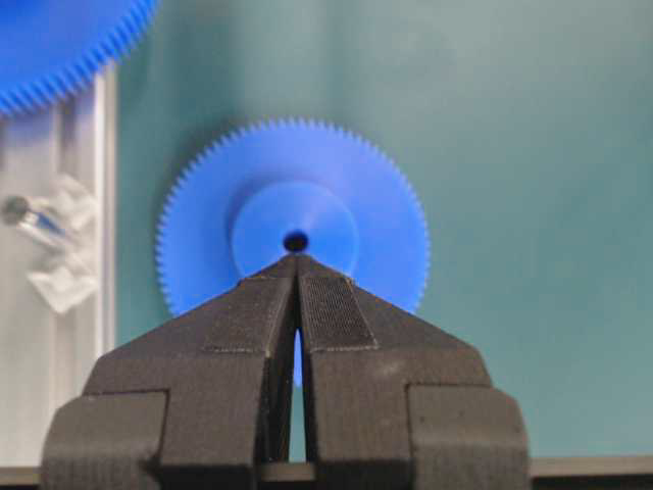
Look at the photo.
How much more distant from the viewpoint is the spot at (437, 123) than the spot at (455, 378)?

22.9 cm

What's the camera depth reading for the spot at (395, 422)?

8.8 cm

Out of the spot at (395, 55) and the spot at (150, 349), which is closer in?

the spot at (150, 349)

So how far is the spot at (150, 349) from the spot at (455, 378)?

4.5 cm

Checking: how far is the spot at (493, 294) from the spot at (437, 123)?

8.8 cm

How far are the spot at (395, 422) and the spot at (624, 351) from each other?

25.3 cm

